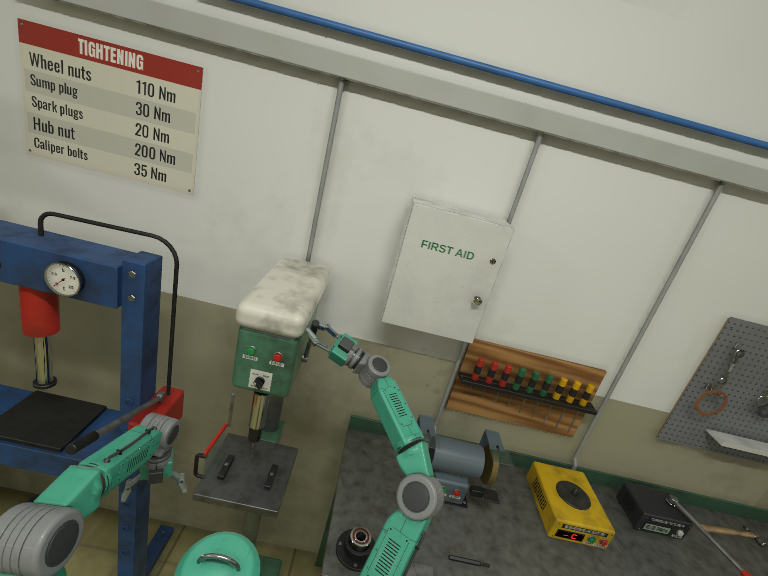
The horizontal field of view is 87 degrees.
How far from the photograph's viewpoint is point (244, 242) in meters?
1.599

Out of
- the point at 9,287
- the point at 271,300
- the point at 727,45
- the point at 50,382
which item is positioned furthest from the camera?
the point at 9,287

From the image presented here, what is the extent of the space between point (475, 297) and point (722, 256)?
0.974 meters

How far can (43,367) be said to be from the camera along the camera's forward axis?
1401mm

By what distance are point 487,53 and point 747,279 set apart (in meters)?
1.316

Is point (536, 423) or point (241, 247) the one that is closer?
point (241, 247)

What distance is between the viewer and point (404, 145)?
4.755 ft

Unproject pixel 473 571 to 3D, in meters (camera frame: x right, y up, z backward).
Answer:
(0.303, -0.959, -1.379)

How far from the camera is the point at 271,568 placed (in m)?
2.026

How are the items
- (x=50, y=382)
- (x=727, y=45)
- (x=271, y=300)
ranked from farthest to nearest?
(x=50, y=382) > (x=727, y=45) > (x=271, y=300)

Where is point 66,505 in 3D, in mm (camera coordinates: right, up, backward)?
(-540, -370, -693)

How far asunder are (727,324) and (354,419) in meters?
1.584

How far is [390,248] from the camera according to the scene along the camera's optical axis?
1.585 meters

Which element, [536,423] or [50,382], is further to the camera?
[536,423]

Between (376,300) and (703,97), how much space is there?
1329 mm

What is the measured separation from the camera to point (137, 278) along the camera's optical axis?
4.056ft

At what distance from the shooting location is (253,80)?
4.572 feet

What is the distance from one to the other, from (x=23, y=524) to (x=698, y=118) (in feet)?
6.660

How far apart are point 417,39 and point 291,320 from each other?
0.994 m

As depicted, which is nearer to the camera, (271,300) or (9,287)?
(271,300)

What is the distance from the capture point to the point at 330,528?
1.395 metres

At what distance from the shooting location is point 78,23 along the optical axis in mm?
1353

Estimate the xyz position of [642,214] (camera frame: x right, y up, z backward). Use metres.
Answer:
(0.953, 0.271, -1.503)
